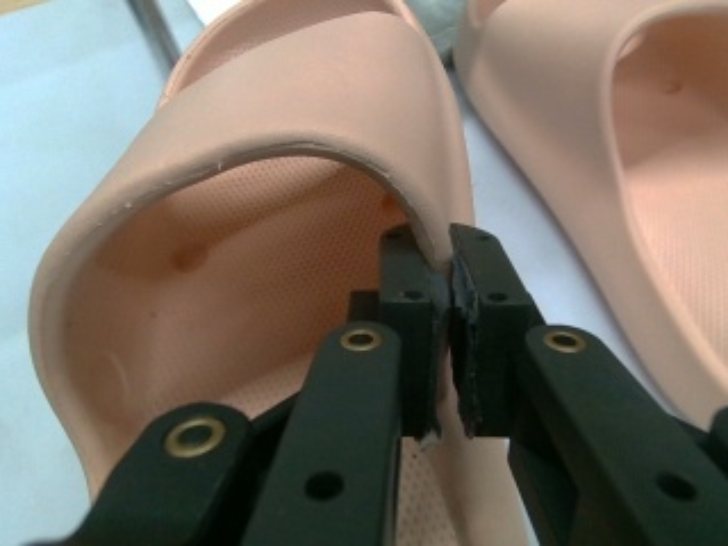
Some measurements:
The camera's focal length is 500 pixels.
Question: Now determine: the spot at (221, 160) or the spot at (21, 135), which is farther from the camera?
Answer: the spot at (21, 135)

